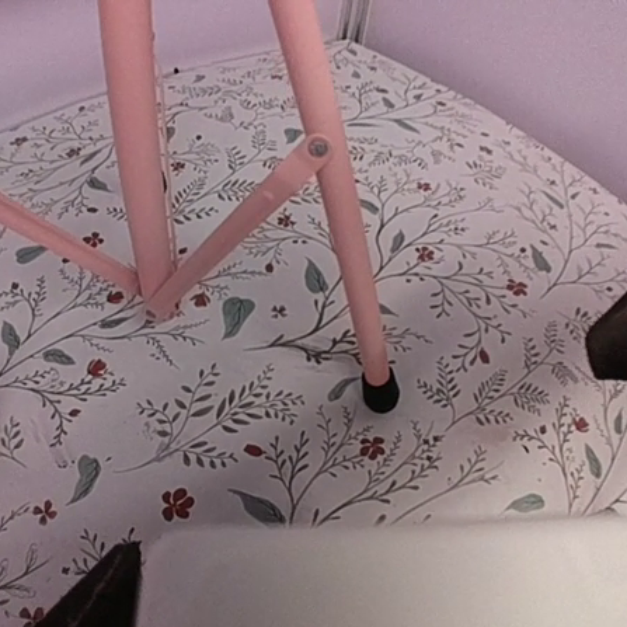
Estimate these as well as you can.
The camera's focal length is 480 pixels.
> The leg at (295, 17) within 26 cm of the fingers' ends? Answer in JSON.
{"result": true}
